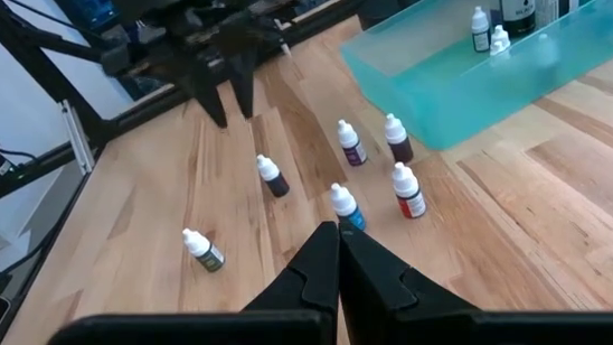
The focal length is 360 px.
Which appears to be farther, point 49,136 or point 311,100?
point 49,136

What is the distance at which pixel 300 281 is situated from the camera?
0.221ft

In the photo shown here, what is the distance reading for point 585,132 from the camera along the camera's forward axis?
0.276m

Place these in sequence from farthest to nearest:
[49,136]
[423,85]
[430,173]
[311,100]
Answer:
1. [49,136]
2. [311,100]
3. [423,85]
4. [430,173]

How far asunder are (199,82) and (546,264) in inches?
11.46

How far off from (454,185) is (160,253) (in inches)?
11.81

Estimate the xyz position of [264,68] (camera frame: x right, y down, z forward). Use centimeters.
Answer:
(-8.0, -19.7, 69.2)

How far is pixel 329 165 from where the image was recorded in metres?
0.381

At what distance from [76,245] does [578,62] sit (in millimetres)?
596

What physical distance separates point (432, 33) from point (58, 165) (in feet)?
2.451

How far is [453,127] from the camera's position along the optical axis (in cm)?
31.0

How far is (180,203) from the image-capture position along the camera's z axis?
17.52 inches

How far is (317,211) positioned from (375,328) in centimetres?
26.8

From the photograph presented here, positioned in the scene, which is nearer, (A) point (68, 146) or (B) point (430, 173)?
(B) point (430, 173)

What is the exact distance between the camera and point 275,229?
0.339 metres

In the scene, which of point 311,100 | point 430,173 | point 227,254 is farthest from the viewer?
point 311,100

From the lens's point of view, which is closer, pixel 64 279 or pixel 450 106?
pixel 450 106

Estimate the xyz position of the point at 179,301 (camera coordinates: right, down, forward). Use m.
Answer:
(-0.112, 0.114, 0.319)

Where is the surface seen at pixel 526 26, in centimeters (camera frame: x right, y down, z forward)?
(24.2, -16.1, 39.6)

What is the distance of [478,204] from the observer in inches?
10.56

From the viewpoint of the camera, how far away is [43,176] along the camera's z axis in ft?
2.466

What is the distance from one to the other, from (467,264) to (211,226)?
9.93 inches

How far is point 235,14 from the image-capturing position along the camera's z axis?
0.286 meters
